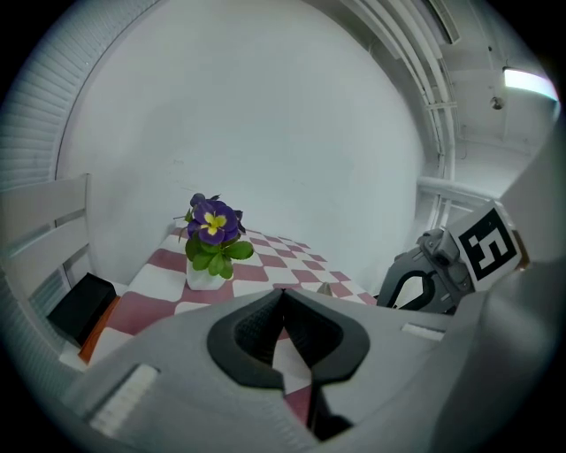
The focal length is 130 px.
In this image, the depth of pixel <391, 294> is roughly 13.5 cm.
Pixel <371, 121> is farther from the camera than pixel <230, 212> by 58.4 cm.
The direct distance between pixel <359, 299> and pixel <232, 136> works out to 75.0 cm.
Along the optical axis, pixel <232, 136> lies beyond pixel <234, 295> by 27.0 cm.
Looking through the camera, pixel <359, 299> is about 33.2 cm away.
